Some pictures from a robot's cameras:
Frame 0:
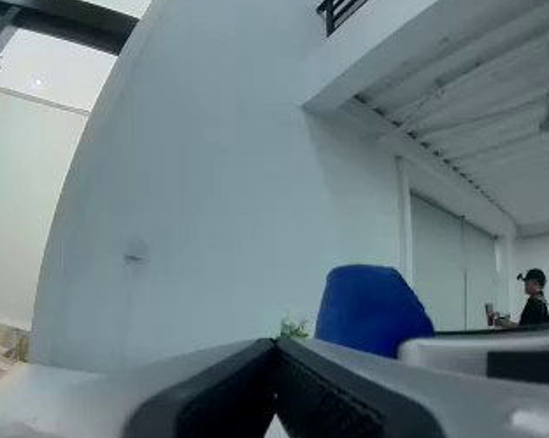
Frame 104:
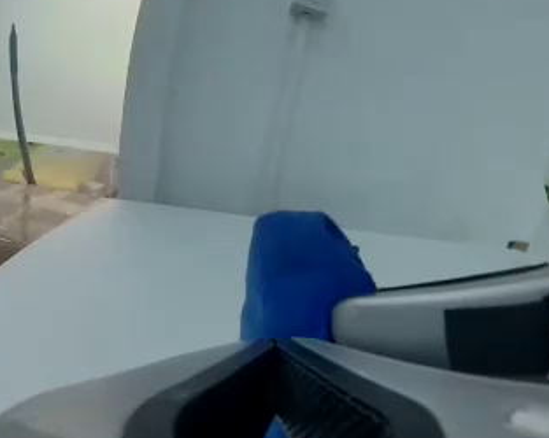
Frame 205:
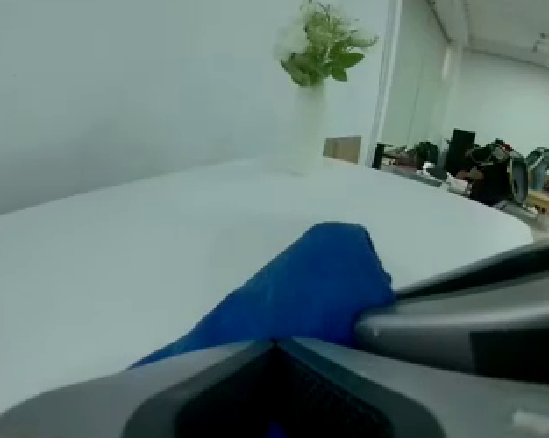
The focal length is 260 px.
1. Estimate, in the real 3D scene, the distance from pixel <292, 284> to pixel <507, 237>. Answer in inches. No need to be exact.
about 17 inches
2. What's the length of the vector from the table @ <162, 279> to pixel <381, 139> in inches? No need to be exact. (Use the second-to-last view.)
about 24 inches
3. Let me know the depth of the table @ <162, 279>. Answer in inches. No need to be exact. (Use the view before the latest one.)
about 11 inches
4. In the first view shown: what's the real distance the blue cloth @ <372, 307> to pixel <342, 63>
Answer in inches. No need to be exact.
about 63 inches
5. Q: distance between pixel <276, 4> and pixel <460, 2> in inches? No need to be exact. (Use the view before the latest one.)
about 21 inches
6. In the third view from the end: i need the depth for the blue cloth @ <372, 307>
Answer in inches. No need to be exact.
about 6 inches
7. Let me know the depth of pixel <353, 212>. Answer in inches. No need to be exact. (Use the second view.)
about 28 inches
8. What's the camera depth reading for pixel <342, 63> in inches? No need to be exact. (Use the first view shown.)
about 54 inches
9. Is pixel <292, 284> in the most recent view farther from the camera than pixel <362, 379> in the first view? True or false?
true
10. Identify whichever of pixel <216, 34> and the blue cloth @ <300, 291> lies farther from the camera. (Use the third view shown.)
pixel <216, 34>
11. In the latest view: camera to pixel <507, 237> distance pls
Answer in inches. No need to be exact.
about 14 inches
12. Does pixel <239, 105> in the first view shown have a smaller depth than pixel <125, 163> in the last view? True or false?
false
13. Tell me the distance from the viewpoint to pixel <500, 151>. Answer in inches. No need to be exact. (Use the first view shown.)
about 82 inches
